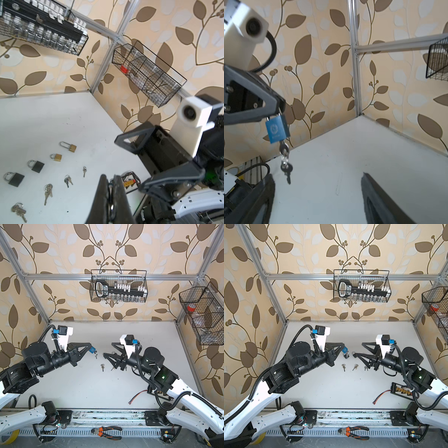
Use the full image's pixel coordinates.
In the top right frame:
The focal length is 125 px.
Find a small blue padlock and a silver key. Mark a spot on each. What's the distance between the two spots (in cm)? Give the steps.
Small blue padlock: pixel (277, 129), depth ≈ 13.5 cm
Silver key: pixel (284, 149), depth ≈ 13.4 cm
Difference across the image ≈ 2.2 cm
Depth difference = 13.5 - 13.4 = 0.1 cm
Straight-line distance = sqrt(difference across the image^2 + depth difference^2) = sqrt(2.2^2 + 0.1^2) = 2.2 cm
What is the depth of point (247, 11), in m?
0.14
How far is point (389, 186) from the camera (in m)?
0.45
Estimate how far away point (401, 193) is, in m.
0.42
